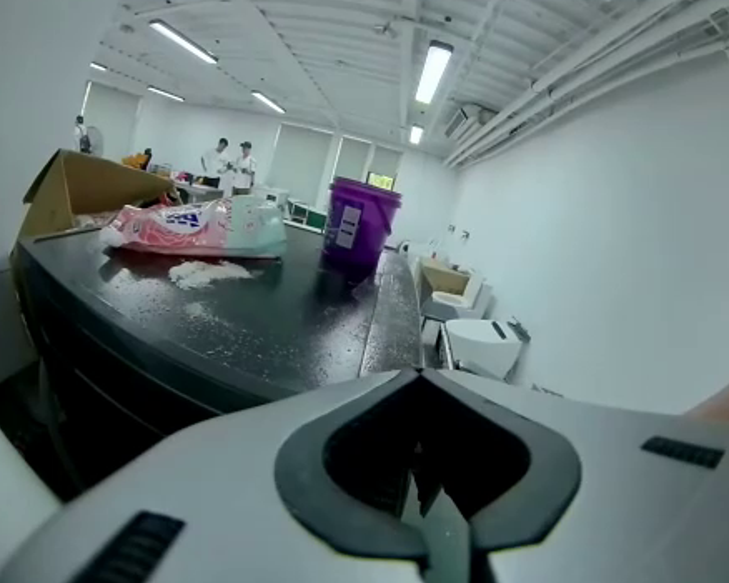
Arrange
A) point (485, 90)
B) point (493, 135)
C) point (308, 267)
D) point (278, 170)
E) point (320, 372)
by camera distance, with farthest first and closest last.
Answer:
point (278, 170)
point (493, 135)
point (485, 90)
point (308, 267)
point (320, 372)

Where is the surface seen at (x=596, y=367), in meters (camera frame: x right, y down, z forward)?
(1.306, 0.508, 1.095)

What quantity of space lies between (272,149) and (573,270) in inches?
197.30

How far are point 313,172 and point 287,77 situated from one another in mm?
1686

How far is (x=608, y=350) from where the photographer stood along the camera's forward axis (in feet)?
3.38

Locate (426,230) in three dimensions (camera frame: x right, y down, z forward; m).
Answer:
(1.127, -1.101, 4.403)

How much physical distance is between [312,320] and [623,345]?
5.179ft

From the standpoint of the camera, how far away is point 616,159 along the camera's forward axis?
985mm

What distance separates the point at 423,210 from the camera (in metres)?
4.31

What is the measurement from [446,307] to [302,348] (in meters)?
2.36

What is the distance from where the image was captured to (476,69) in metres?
1.76

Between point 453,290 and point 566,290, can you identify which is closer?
point 566,290

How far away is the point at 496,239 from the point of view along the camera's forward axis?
264.7 cm

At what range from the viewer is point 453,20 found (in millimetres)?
1216

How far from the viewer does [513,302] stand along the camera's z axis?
6.950 ft

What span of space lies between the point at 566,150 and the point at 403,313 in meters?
2.34

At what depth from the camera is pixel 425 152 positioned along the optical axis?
13.187ft

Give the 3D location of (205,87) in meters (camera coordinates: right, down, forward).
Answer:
(-3.400, -3.827, 3.770)

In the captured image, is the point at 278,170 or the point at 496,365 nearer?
the point at 496,365

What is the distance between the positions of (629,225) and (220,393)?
1.81m

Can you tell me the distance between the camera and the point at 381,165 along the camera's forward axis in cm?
419.9

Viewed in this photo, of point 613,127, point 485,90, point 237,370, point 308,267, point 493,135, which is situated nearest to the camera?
point 237,370
